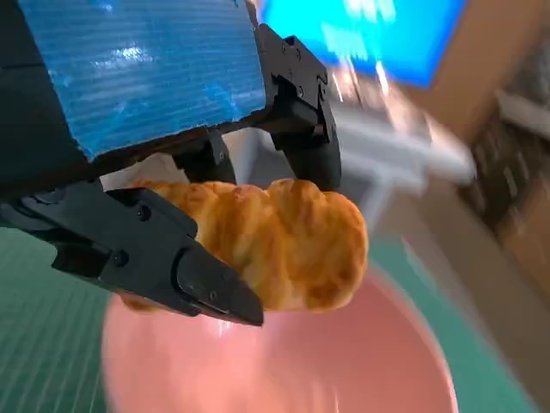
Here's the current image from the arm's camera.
The spot at pixel (66, 386) appears at a camera distance of 8.3 in.
Measured in 3D, the distance from the spot at pixel (14, 348) to the spot at pixel (398, 247) is 18.0 in.
Between the spot at pixel (327, 322) and the spot at pixel (398, 247), the nearer to the camera turns out to be the spot at pixel (327, 322).
The Euclidean distance from the spot at pixel (66, 386) to the spot at pixel (326, 253) measures 7.8 in.
The spot at pixel (326, 253) lies at roughly 5.0 in from the camera.
